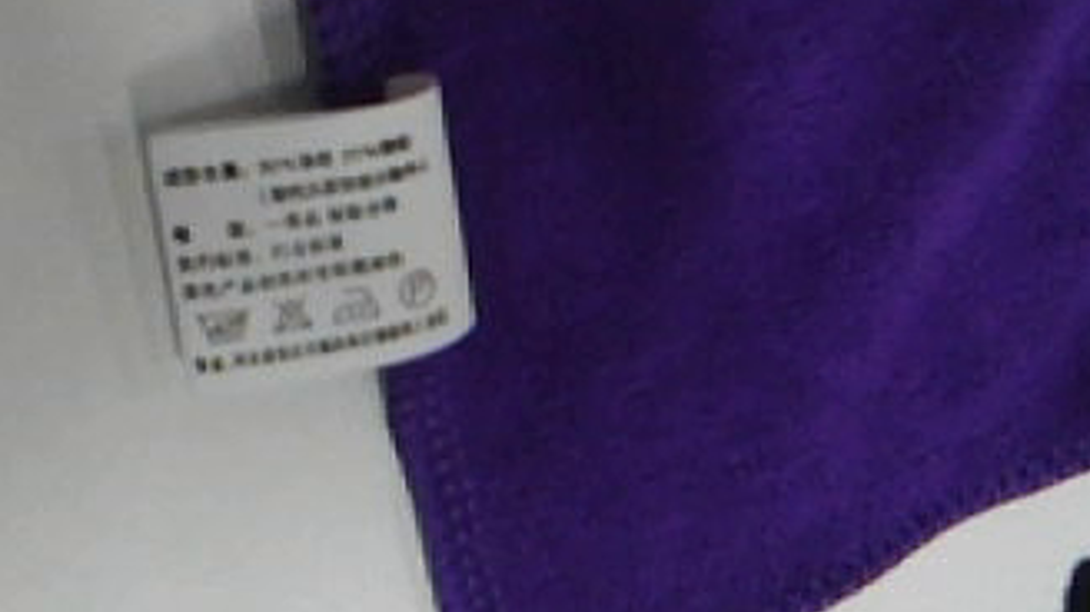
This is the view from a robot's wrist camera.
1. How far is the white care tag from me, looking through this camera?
around 0.148 m
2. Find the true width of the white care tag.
around 0.027 m
